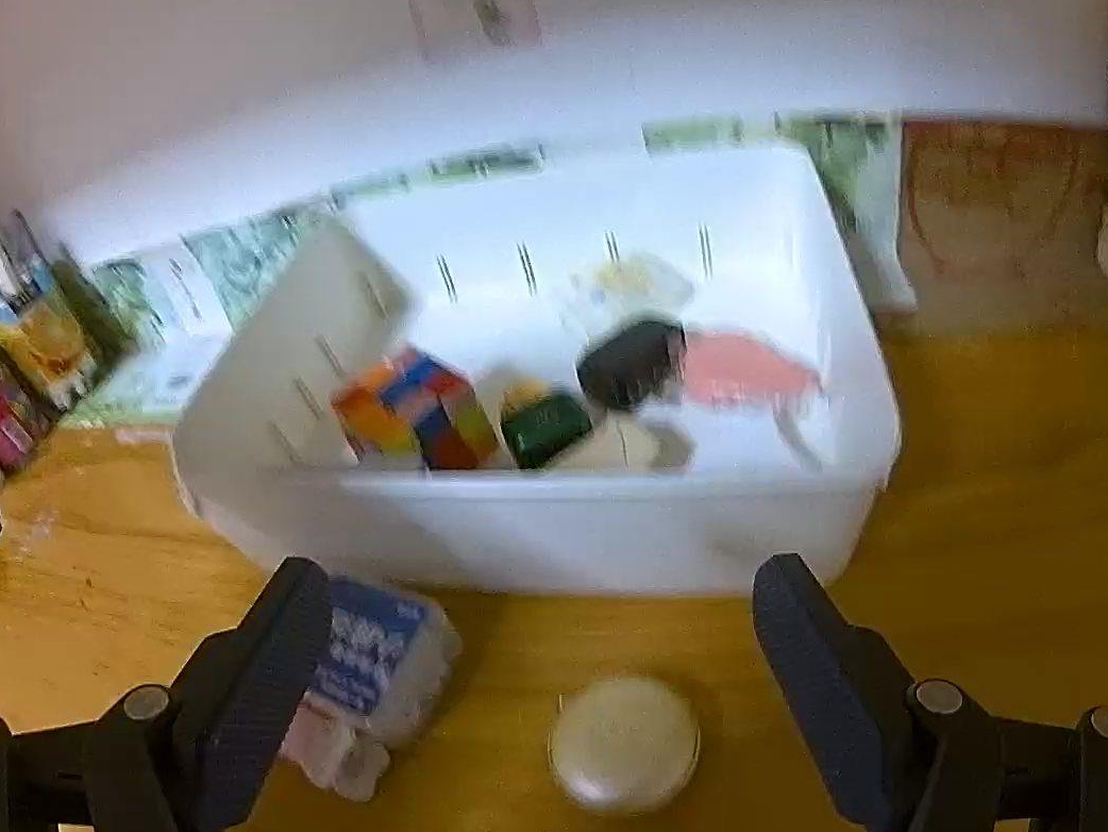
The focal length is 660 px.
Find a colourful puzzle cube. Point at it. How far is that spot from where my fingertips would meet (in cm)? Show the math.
Where the fingertips would meet: at (549, 569), depth ~ 12.9 cm
Colourful puzzle cube: at (414, 408), depth ~ 30.0 cm
Forward = object depth - fingertip depth = 30.0 - 12.9 = 17.1 cm
Right of the fingertips ~ -6.1 cm
Down from the fingertips ~ -2.7 cm
Total distance = sqrt(forward**2 + right**2 + down**2) = sqrt(17.1**2 + (-6.1)**2 + (-2.7)**2) = 18.4 cm
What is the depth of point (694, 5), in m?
0.305
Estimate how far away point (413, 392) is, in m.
0.309
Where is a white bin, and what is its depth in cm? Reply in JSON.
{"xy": [460, 273], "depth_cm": 44.7}
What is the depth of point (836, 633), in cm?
8.2
